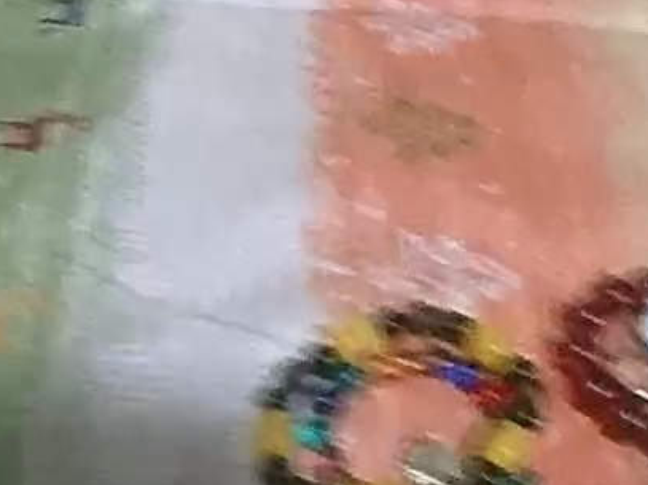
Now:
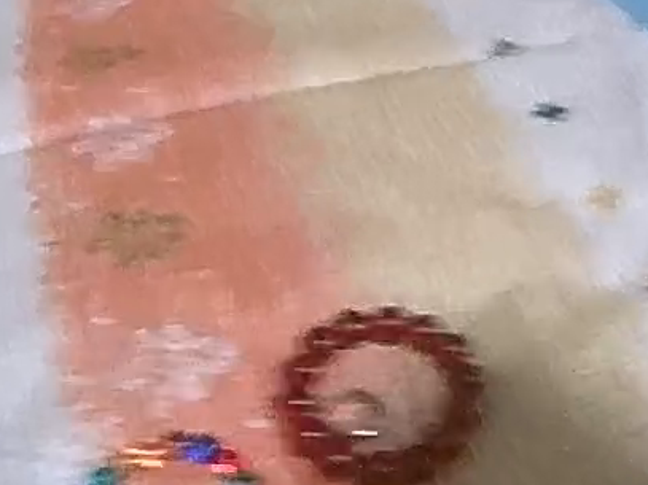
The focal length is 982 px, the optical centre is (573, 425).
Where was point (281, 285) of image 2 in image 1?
[575, 223]
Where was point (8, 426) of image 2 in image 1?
[243, 292]
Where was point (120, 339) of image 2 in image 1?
[387, 234]
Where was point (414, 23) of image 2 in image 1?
out of view
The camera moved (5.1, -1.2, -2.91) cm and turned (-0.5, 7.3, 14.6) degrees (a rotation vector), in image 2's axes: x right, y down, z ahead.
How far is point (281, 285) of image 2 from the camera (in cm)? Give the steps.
In image 1: (575, 223)
Lens distortion: too large to triangulate
Estimated depth ≈ 34.9 cm
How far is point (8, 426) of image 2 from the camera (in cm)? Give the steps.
In image 1: (243, 292)
Lens distortion: too large to triangulate
Estimated depth ≈ 29.1 cm
